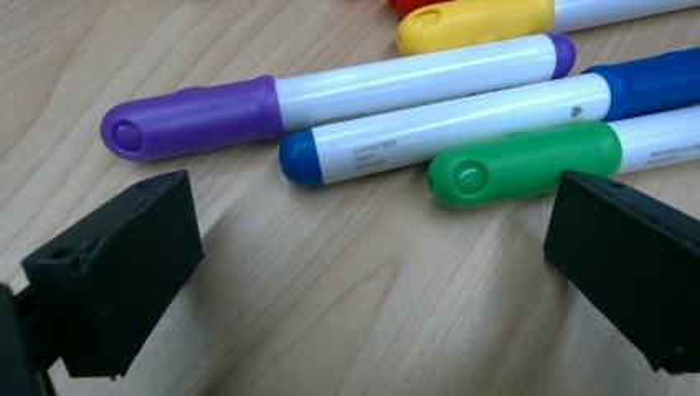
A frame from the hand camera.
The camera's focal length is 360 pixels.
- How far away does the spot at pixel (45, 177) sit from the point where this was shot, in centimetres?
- About 10.2 cm.
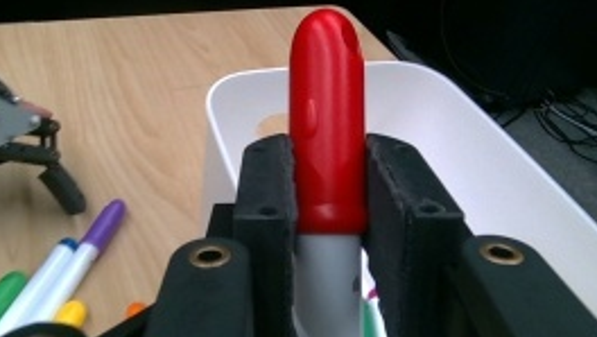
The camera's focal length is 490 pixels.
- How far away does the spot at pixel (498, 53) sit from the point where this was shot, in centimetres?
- About 160.0 cm.
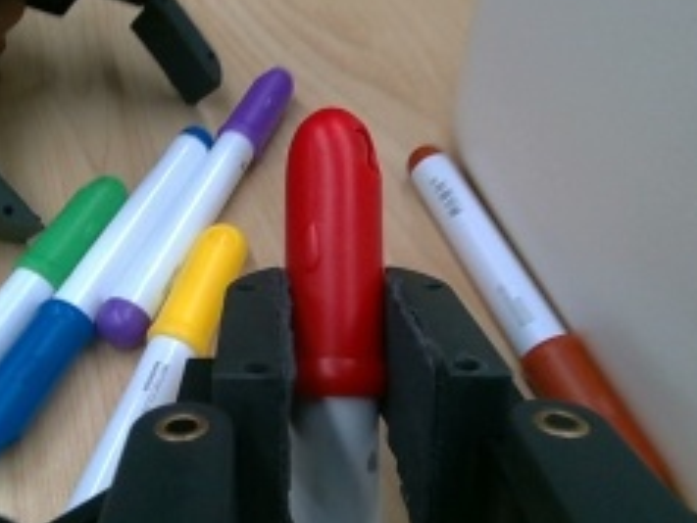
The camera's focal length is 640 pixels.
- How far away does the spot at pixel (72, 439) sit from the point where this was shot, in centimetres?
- About 16.2 cm.
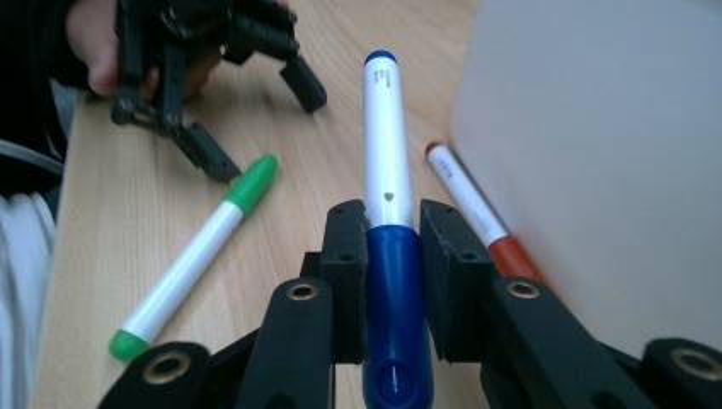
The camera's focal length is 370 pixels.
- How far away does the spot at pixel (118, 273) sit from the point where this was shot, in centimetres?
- About 19.1 cm.
